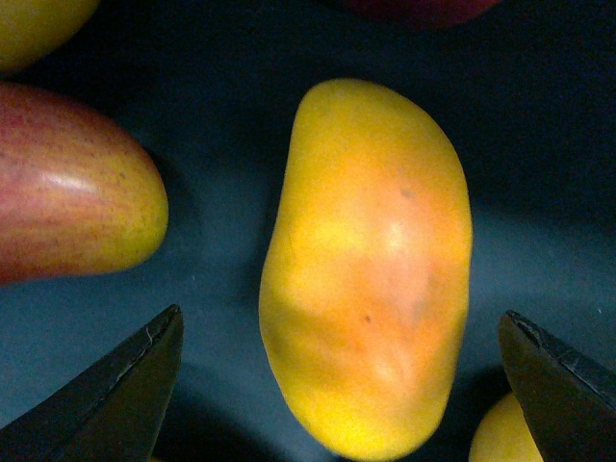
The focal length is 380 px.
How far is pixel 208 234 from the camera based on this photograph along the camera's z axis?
0.502ft

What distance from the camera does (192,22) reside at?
6.24 inches

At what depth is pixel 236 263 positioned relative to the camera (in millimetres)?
153

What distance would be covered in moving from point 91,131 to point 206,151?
52 mm

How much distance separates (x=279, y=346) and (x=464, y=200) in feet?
0.217

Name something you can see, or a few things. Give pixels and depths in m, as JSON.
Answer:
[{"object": "mango", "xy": [366, 242], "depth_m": 0.096}]

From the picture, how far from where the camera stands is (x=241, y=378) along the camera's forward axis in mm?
150

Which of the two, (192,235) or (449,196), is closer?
(449,196)

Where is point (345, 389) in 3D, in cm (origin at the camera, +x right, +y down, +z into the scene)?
(0.9, 3.8, 9.5)

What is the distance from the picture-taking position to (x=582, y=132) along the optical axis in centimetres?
16.6

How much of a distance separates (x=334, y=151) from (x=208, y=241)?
0.074 metres

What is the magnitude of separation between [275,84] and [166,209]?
0.072 m

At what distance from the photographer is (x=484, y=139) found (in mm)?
161

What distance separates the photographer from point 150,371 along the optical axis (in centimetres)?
8.2

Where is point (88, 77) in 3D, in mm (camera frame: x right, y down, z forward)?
(-88, -63, 151)

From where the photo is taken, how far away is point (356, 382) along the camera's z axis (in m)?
0.095

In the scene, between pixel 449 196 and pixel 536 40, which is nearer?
pixel 449 196

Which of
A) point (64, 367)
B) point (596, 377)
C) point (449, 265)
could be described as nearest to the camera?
point (596, 377)
